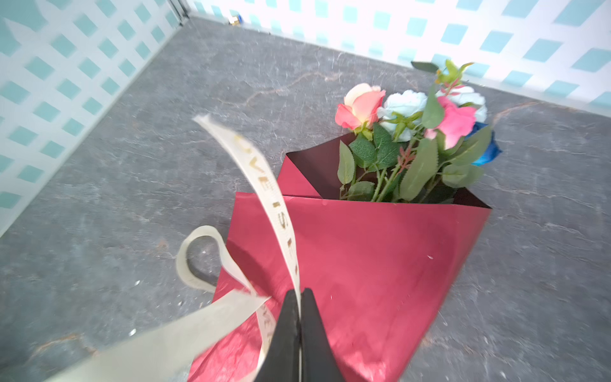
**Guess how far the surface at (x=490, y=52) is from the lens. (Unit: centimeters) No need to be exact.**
Maybe 35 centimeters.

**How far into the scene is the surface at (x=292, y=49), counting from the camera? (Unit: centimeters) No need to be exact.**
About 45 centimeters.

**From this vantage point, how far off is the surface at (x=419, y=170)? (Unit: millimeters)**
250 millimeters.

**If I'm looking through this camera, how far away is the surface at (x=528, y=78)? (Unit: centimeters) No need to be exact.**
Maybe 35 centimeters.

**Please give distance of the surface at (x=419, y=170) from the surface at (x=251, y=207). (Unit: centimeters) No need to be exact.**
About 22 centimeters, straight-line.

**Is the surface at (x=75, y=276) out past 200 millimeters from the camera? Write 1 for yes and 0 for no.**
1

